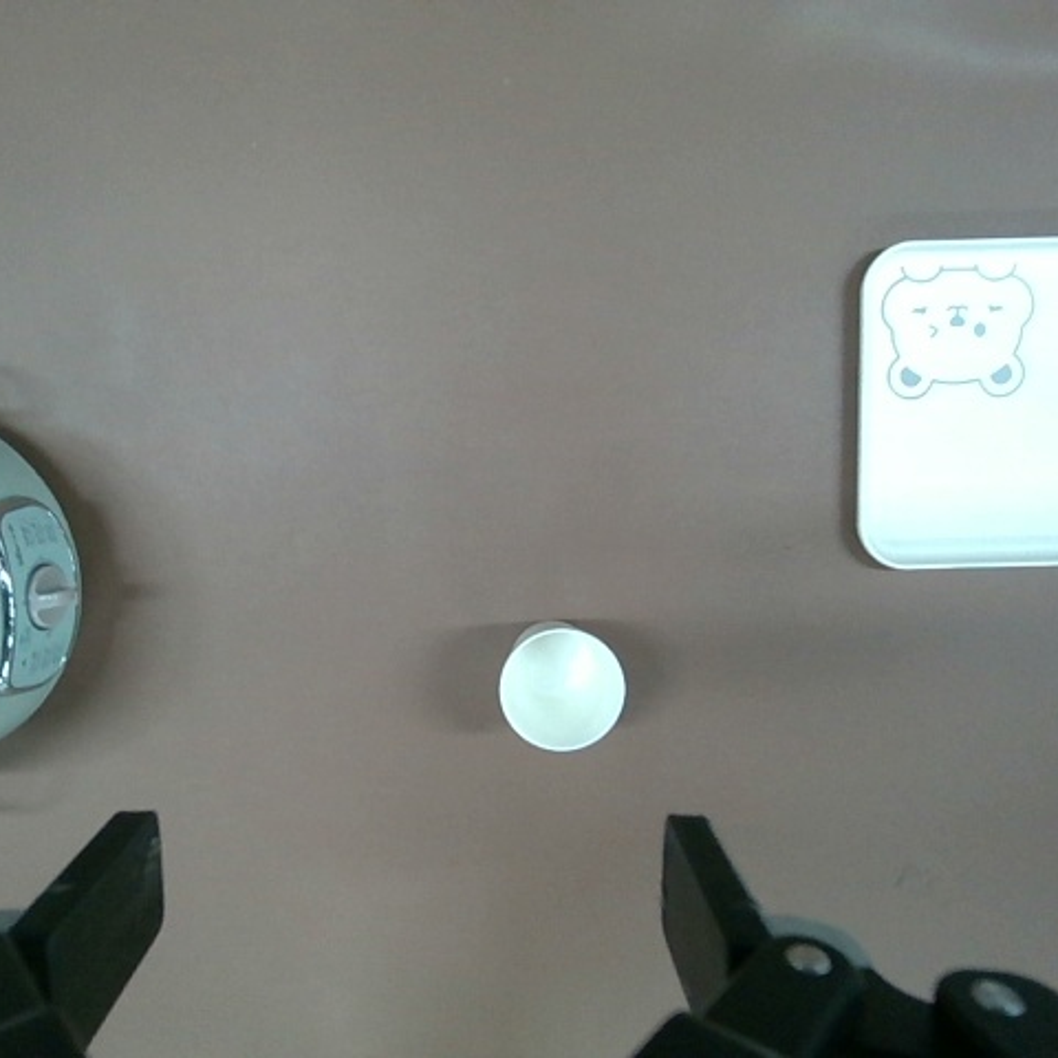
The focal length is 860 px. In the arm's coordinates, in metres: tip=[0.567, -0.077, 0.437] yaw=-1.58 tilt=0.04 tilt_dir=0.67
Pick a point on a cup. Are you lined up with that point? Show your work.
Cup: pixel (563, 686)
Where the gripper would land: (467, 589)
Offset right in the picture ≈ 0.063 m
Offset up in the picture ≈ -0.058 m
Picture right, in the arm's axes = (cos(yaw), sin(yaw)) = (cos(-1.58), sin(-1.58)) = (-0.009, -1.000)
Picture up, in the arm's axes = (-sin(yaw), cos(yaw)) = (1.000, -0.009)
Move = offset right × picture right + offset up × picture up = 0.063 × (-0.009, -1.000) + (-0.058) × (1.000, -0.009) = (-0.059, -0.062) m
Target = tip + move = (0.567, -0.077) + (-0.059, -0.062) = (0.508, -0.139) m
Length of the move = √((-0.059)² + (-0.062)²) = 0.086 m
Lined up (within 0.02 m)? 0.086 ≥ 0.02, so no
